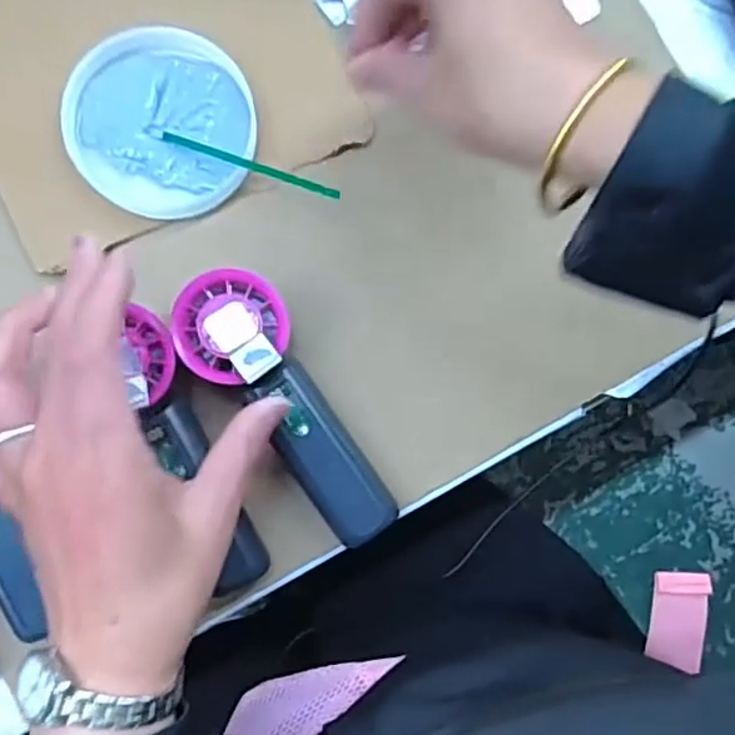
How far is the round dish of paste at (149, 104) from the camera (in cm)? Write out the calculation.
Edges: (59, 124), (258, 124)
True span ≈ 11.3 cm
Span in the image = 258 − 59 = 199 px
Focal length ≈ 720 px
Distance = focal length × true span ÷ span in the image = 720 × 11.3 ÷ 199 = 40.9 cm
